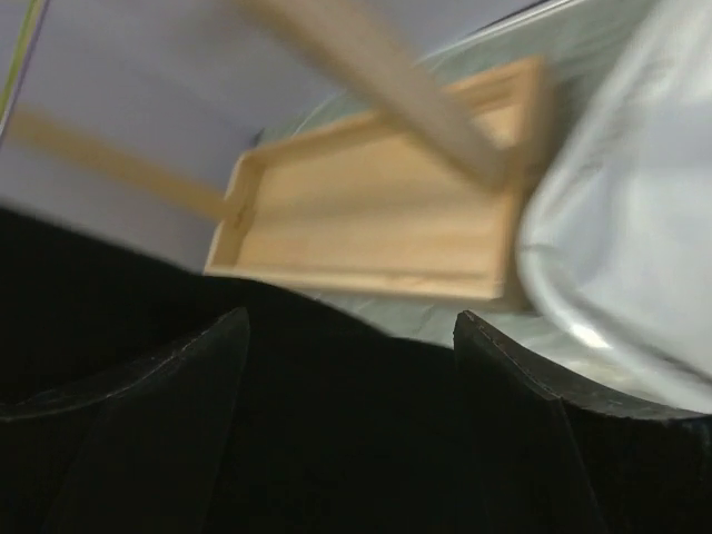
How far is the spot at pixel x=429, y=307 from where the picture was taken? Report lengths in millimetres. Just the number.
468
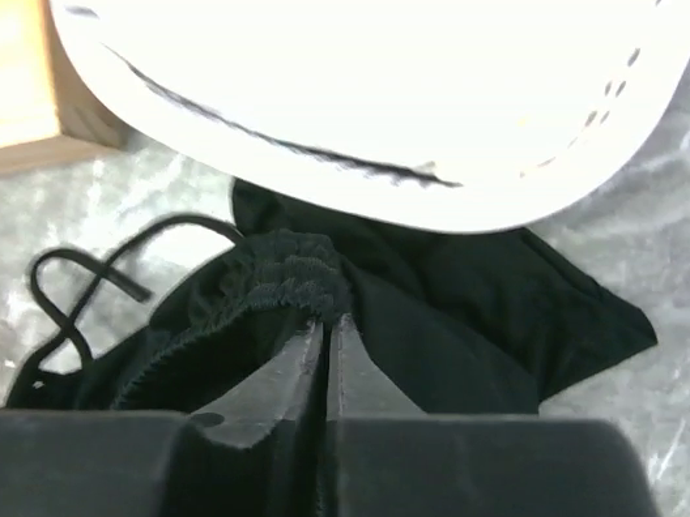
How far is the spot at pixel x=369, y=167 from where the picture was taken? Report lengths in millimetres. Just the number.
199
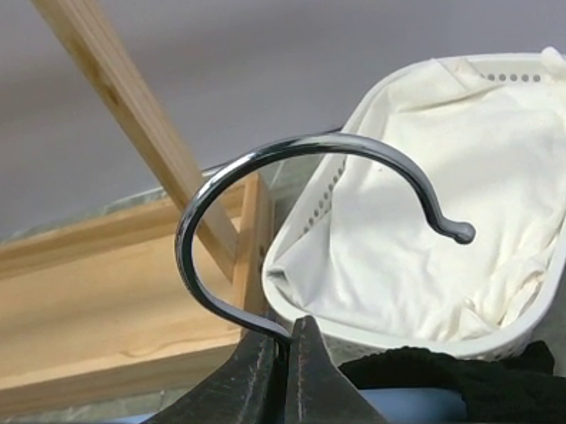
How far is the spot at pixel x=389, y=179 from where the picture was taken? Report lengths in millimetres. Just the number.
550
